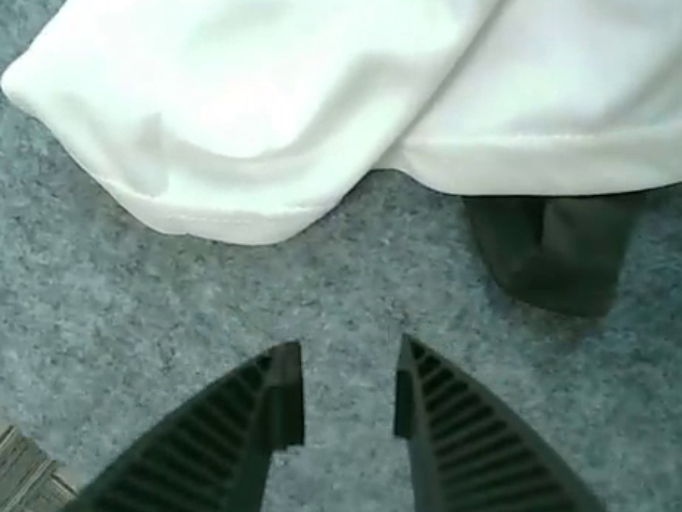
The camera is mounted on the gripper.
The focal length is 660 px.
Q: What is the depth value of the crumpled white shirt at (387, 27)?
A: About 157 mm.
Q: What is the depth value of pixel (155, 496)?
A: About 90 mm.
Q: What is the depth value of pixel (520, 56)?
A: About 167 mm.
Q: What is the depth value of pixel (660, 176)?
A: About 181 mm.
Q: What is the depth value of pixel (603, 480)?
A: About 207 mm.
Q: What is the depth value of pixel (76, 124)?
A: About 181 mm.
